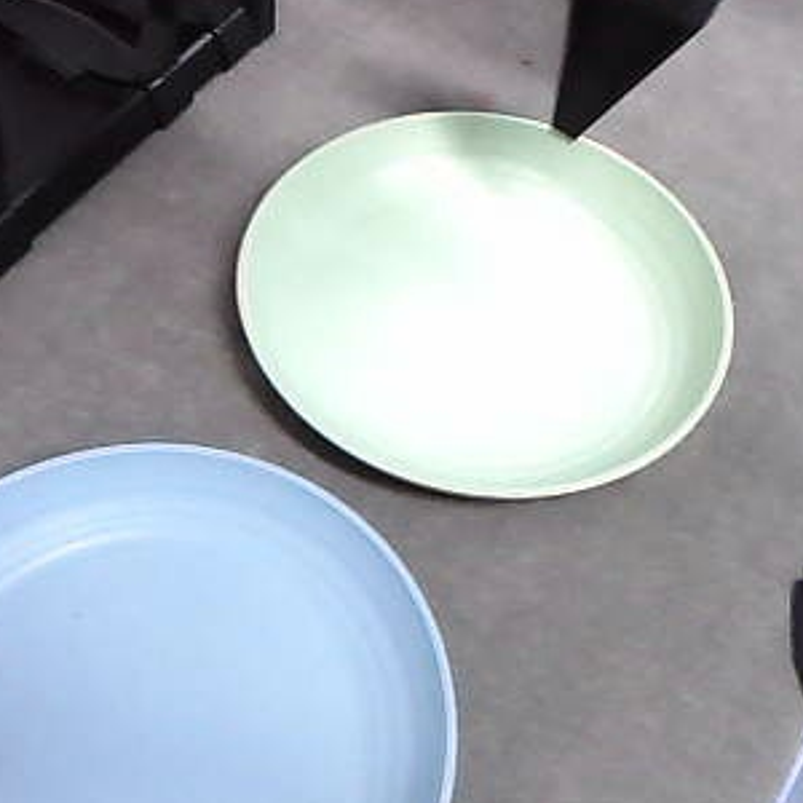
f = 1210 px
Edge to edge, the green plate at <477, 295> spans 20.1 cm.
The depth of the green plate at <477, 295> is 51.2 cm.
